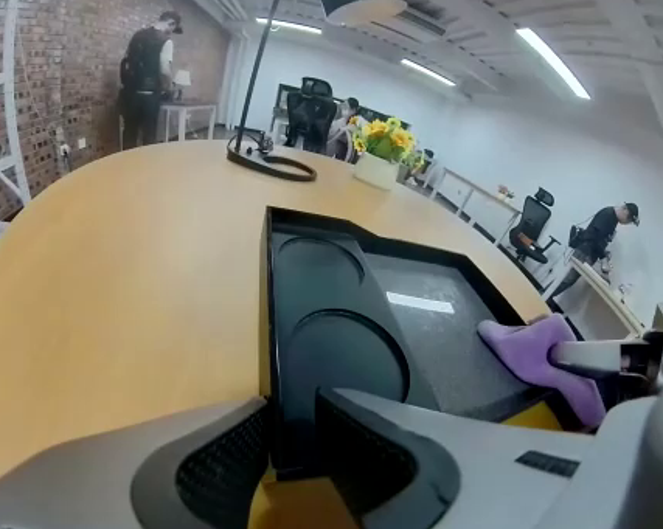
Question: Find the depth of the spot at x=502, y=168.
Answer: Somewhere near 3598 millimeters.

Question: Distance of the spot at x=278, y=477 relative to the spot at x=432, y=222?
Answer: That's roughly 568 millimeters.

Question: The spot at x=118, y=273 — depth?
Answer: 151 millimeters, roughly.

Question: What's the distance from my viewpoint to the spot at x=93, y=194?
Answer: About 222 millimeters.

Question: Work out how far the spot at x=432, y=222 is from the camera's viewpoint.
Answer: Around 548 millimeters.

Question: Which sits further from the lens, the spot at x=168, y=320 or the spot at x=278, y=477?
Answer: the spot at x=168, y=320

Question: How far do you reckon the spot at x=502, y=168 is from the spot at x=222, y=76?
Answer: I'd say 5593 millimeters.

